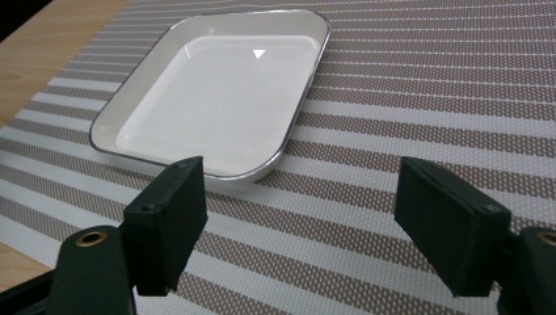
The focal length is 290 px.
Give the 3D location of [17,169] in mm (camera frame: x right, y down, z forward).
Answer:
(-213, 10, 232)

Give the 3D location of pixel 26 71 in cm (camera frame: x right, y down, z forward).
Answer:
(-29.0, -9.9, 32.8)

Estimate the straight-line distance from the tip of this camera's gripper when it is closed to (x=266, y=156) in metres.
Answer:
0.065

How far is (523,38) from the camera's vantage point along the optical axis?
174mm

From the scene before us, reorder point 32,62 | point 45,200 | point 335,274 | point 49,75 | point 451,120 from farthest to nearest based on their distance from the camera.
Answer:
point 32,62, point 49,75, point 45,200, point 451,120, point 335,274

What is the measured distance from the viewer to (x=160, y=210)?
6.2 centimetres

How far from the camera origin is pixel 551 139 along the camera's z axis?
0.451ft

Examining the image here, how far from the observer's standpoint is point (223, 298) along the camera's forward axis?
0.136m

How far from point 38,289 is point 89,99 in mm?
251

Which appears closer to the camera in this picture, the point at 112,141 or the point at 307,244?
the point at 307,244

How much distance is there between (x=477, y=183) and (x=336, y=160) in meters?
0.069

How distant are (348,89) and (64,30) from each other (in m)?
0.385

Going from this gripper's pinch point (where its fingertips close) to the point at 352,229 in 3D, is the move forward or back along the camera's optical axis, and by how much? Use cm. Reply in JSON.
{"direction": "forward", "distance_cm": 2.6}

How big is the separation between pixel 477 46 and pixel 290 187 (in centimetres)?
15.0

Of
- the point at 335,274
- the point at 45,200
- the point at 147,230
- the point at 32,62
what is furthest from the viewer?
the point at 32,62

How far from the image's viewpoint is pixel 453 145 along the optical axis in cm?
14.9

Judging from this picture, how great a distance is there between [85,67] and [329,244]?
1.014 ft

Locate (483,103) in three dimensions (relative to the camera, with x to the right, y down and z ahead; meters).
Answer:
(0.115, -0.030, 0.158)

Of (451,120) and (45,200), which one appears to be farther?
(45,200)

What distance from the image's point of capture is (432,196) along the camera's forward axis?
0.078 metres

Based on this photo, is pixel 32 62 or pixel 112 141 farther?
pixel 32 62

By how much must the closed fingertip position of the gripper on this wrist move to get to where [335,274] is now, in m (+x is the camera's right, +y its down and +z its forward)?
(0.017, 0.047, 0.017)

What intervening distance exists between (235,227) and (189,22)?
0.650 feet

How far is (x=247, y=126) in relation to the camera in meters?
0.193

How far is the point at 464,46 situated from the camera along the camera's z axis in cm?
18.3

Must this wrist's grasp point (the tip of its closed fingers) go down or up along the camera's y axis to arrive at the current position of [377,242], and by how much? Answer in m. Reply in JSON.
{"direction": "down", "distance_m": 0.033}

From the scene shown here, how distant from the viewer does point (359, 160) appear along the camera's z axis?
0.158 metres
